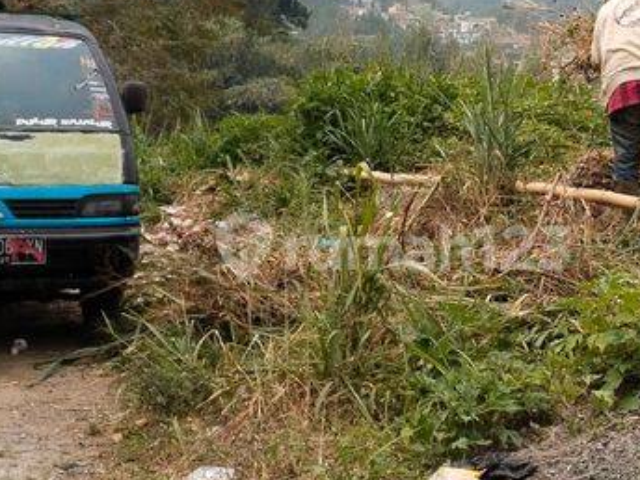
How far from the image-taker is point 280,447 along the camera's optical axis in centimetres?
536

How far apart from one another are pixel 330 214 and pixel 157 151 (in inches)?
167

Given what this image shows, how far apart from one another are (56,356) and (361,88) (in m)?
3.84

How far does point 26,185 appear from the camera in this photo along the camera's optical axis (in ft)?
23.3

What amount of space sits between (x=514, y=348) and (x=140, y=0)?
53.8 ft

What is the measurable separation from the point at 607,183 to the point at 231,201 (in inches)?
113

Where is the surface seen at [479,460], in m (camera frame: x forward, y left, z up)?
(4.98, -0.61, -0.85)

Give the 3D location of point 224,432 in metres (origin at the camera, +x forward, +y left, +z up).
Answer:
(5.78, 0.42, -0.85)

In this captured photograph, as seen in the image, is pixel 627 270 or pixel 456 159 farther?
pixel 456 159

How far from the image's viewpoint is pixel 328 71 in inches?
432

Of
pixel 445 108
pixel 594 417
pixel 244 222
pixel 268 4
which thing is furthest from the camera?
pixel 268 4

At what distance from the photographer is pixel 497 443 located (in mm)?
5214

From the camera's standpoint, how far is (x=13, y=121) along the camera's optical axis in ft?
24.5

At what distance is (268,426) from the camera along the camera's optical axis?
5649 millimetres

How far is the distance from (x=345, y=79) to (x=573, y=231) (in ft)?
12.9

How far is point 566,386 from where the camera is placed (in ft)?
17.6

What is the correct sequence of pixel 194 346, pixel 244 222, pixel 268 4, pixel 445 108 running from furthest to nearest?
pixel 268 4 → pixel 445 108 → pixel 244 222 → pixel 194 346

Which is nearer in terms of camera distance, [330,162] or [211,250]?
[211,250]

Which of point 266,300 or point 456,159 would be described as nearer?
point 266,300

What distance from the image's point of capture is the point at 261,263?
6.76 m

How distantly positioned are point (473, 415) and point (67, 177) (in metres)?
3.05

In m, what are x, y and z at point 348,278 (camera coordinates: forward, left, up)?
(5.97, -0.13, -0.17)

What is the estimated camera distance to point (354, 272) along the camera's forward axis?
596 cm
